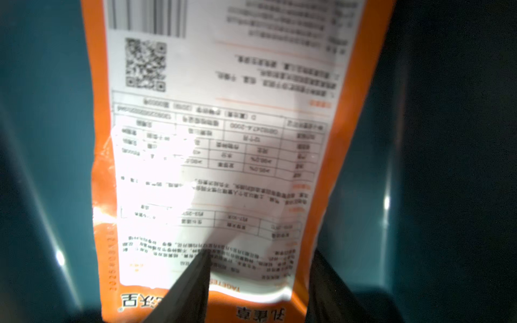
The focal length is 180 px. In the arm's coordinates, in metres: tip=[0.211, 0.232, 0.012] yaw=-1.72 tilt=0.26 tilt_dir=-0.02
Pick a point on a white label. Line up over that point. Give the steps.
White label: at (223, 140)
Going straight down, the gripper lands at: (256, 261)
Offset right in the picture ≈ -0.013 m
Offset up in the picture ≈ 0.061 m
Picture right, in the arm's axes = (cos(yaw), sin(yaw)) = (cos(-1.72), sin(-1.72)) = (-0.149, -0.989)
Picture up, in the arm's axes = (-sin(yaw), cos(yaw)) = (0.989, -0.149)
Move = offset right × picture right + offset up × picture up = -0.013 × (-0.149, -0.989) + 0.061 × (0.989, -0.149) = (0.062, 0.004) m
New position = tip + move = (0.211, 0.232) + (0.062, 0.004) = (0.273, 0.236) m
Length of the move = √(0.062² + 0.004²) = 0.062 m
Lined up already (within 0.02 m)? 0.062 ≥ 0.02, so no
